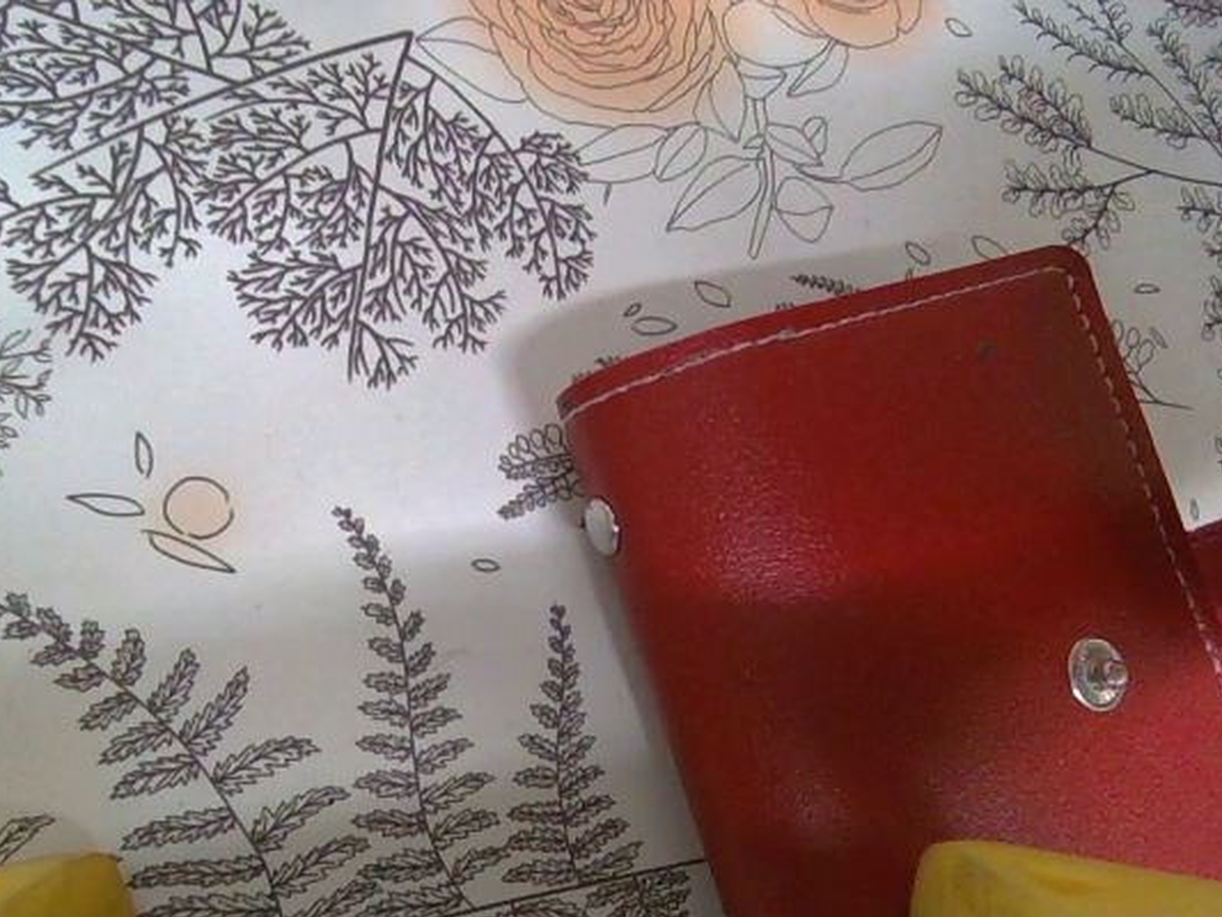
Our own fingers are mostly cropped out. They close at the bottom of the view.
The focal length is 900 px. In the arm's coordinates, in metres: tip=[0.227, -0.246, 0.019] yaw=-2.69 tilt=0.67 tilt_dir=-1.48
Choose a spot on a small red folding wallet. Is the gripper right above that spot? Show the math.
Small red folding wallet: pixel (925, 608)
Spot straight below the gripper: (519, 861)
Gap right in the picture ≈ 0.043 m
Gap up in the picture ≈ 0.028 m
Picture right, in the arm's axes = (cos(yaw), sin(yaw)) = (cos(-2.69), sin(-2.69)) = (-0.900, -0.436)
Picture up, in the arm's axes = (-sin(yaw), cos(yaw)) = (0.436, -0.900)
Move = gap right × picture right + gap up × picture up = 0.043 × (-0.900, -0.436) + 0.028 × (0.436, -0.900) = (-0.026, -0.044) m
Target = tip + move = (0.227, -0.246) + (-0.026, -0.044) = (0.201, -0.290) m
Distance to move = √((-0.026)² + (-0.044)²) = 0.051 m
Lined up (within 0.02 m)? 0.051 ≥ 0.02, so no
